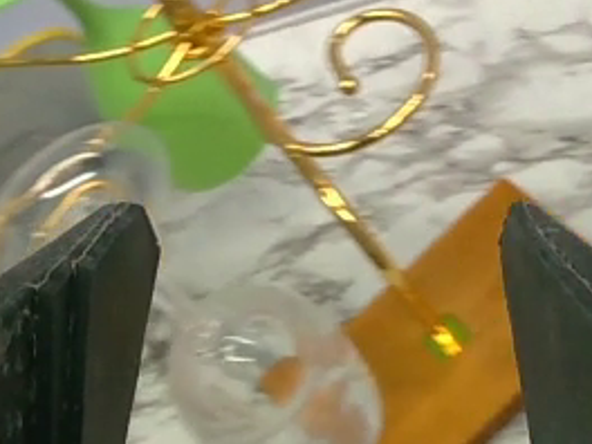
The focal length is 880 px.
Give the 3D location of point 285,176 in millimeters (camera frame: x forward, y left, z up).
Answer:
(730, 8, 39)

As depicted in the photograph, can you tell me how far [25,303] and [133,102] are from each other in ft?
1.15

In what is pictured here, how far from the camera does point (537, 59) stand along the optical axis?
2.182 ft

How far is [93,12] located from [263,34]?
1.417 ft

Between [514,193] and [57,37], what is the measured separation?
32.1cm

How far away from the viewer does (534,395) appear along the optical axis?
12.5cm

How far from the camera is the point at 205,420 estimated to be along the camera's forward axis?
34.5 cm

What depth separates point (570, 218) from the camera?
58.2 cm

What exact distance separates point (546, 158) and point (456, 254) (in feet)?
0.33

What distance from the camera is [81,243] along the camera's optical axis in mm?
127

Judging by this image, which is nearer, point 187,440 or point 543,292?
point 543,292

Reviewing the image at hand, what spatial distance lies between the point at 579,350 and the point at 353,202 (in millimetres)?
587

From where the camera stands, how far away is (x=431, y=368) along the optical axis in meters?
0.56

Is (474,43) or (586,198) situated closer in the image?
(586,198)

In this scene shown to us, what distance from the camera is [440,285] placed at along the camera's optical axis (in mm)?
582

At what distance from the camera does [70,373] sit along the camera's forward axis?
0.11 meters

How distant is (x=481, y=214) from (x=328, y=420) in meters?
0.27

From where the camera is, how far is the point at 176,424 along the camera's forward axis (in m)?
0.66

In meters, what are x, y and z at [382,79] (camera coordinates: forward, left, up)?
(0.736, -0.074, 0.121)

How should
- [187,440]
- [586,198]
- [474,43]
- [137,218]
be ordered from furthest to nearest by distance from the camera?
[474,43], [187,440], [586,198], [137,218]

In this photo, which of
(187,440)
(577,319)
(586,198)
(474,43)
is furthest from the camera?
(474,43)

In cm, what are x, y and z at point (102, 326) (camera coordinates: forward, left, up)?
(12.5, 2.6, -1.4)

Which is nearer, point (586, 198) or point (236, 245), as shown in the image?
point (586, 198)
